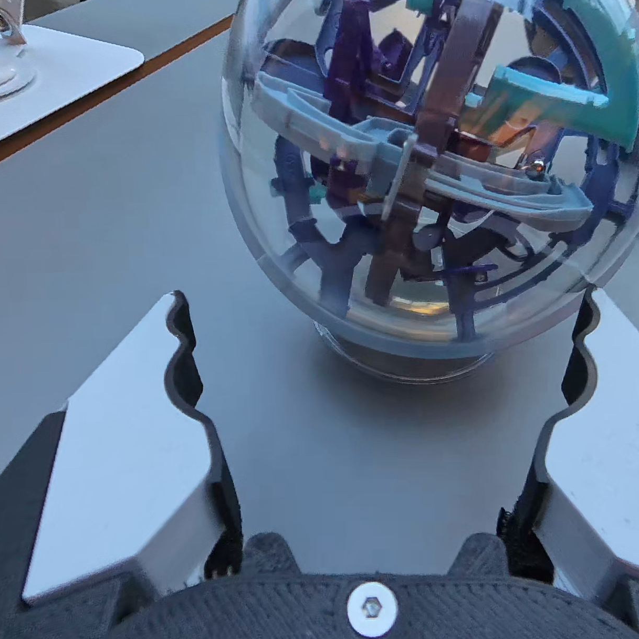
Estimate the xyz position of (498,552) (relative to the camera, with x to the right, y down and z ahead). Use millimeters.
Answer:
(25, 32, 56)

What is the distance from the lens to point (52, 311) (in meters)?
0.237

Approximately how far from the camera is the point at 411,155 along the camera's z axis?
97 mm

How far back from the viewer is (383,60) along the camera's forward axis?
99 millimetres

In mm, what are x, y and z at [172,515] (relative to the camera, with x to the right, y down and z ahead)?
(-21, 30, 69)

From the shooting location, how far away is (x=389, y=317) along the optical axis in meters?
0.126

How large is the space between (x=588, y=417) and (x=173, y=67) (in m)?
0.461

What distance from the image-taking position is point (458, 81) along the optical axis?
0.094 metres

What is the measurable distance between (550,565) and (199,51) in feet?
1.641

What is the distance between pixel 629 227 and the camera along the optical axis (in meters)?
0.107

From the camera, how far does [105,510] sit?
7.2cm

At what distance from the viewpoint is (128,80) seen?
40.1 cm

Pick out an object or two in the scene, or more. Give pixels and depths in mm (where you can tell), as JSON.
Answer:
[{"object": "maze ball", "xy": [453, 116], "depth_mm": 97}, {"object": "grey table", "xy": [45, 302], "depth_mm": 241}, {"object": "clear ring stand", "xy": [405, 362]}, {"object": "small steel ball", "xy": [536, 166], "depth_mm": 98}]
